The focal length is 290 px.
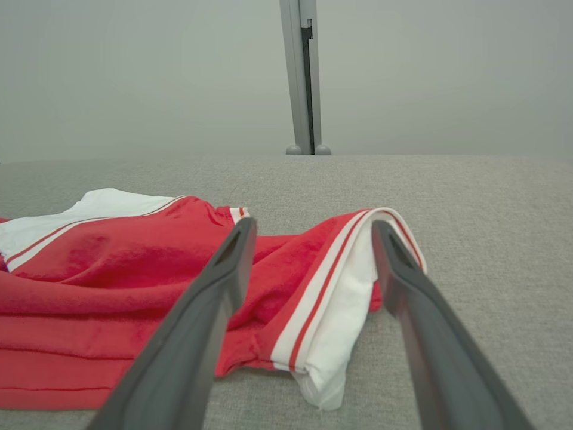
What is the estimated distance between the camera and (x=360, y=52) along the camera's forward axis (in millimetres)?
564

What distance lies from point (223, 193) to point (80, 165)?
0.291 m

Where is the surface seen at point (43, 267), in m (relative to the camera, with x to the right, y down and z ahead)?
(-0.181, 0.039, 0.231)

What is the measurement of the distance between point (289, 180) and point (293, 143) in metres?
0.390

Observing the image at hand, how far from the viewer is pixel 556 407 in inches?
5.52

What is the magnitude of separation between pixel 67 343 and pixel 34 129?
922mm

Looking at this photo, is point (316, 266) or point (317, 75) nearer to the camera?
point (316, 266)

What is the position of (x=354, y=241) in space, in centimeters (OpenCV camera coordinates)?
(3.9, 1.5, 16.5)

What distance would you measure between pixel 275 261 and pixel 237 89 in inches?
22.79

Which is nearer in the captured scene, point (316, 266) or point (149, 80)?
point (316, 266)

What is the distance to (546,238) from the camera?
0.758 feet

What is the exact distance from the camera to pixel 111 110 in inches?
30.17

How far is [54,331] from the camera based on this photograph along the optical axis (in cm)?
20.7

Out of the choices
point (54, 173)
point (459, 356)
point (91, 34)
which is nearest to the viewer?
point (459, 356)

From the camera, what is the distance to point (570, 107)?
52.1 cm

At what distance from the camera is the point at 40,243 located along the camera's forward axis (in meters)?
0.248

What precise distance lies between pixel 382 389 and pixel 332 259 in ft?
0.263

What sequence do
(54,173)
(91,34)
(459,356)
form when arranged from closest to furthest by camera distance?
(459,356)
(54,173)
(91,34)

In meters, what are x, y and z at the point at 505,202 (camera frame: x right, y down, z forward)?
(0.225, -0.013, 0.276)

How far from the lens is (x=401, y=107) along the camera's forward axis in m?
0.607

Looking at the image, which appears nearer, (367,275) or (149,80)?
(367,275)

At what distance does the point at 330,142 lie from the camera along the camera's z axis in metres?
0.695

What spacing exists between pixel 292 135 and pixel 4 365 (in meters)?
0.619
